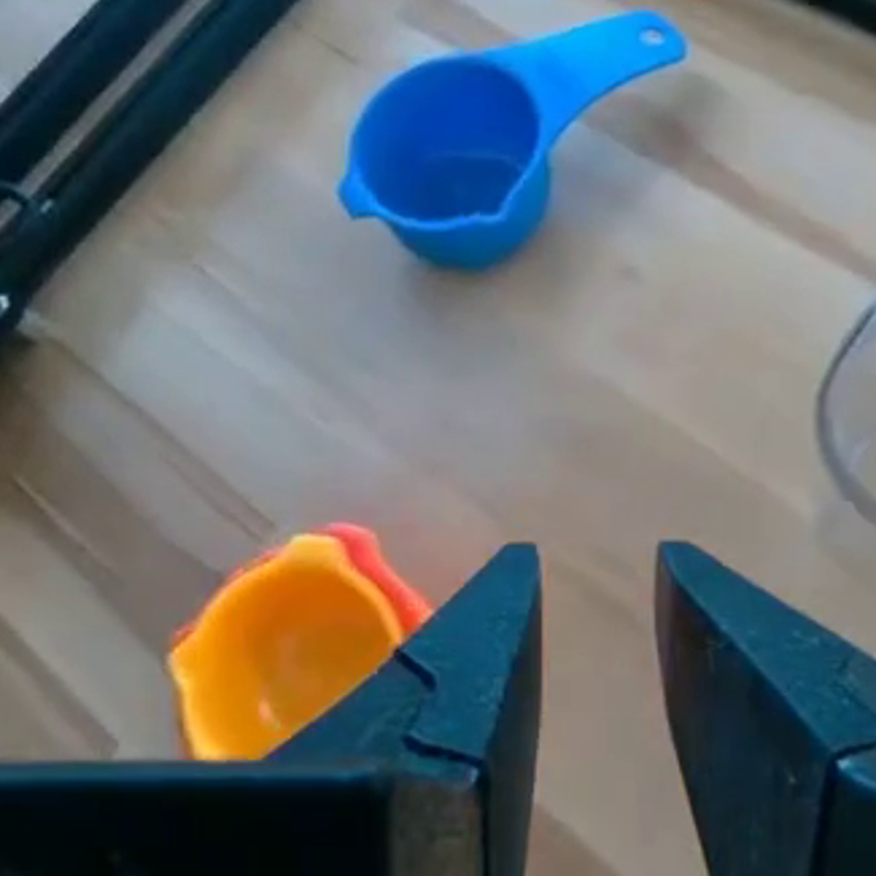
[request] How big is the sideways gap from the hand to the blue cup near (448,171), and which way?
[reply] 4.3 cm to the left.
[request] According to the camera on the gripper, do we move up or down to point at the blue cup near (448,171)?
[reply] Up.
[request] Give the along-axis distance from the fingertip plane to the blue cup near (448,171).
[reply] 28.6 cm.
